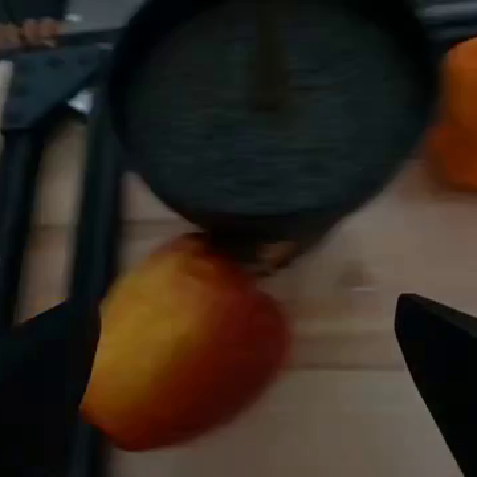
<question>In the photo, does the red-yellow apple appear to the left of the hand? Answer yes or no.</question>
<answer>Yes.</answer>
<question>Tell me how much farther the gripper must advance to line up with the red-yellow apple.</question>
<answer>Around 1.5 in.</answer>
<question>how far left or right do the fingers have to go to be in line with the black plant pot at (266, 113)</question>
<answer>Right by 0.3 in.</answer>
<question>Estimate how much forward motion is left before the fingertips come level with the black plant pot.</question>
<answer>Around 2.8 in.</answer>
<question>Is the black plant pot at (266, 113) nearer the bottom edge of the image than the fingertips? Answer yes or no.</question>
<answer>No.</answer>
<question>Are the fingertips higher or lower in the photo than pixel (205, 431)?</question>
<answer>Higher.</answer>
